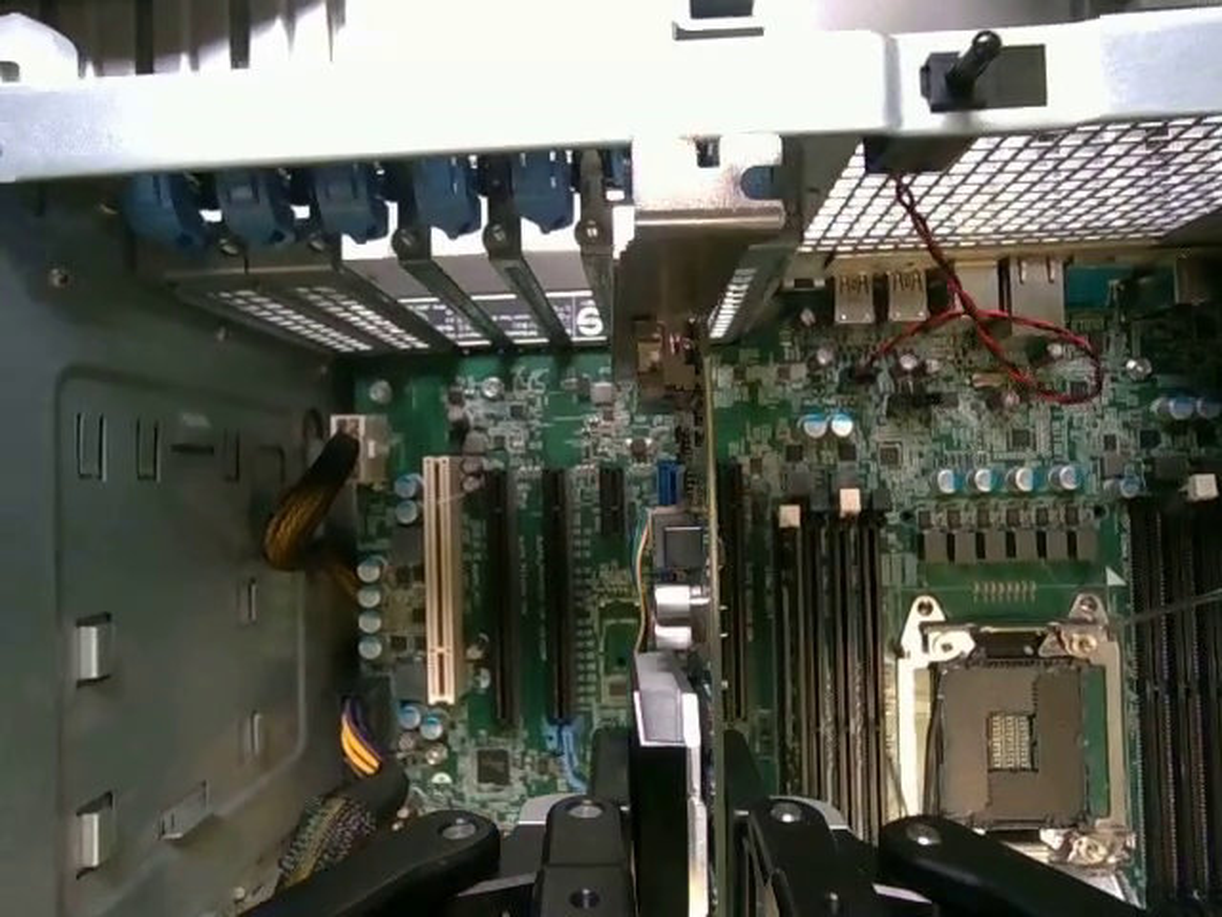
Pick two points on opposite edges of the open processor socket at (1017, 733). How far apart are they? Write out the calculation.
Actual span ≈ 7.8 cm
Edges: (897, 736), (1123, 731)
Span in pixels = √((1123 − 897)² + (736 − 731)²) = 226 px
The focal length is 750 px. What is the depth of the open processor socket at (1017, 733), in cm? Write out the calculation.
Distance = focal length × actual span ÷ span in pixels = 750 × 7.8 ÷ 226 = 25.9 cm
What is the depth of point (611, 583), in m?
0.271
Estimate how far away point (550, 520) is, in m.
0.269
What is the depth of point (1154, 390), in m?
0.262
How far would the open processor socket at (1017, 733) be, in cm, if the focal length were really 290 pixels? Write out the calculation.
Distance = focal length × actual span ÷ span in pixels = 290 × 7.8 ÷ 226 = 10.0 cm
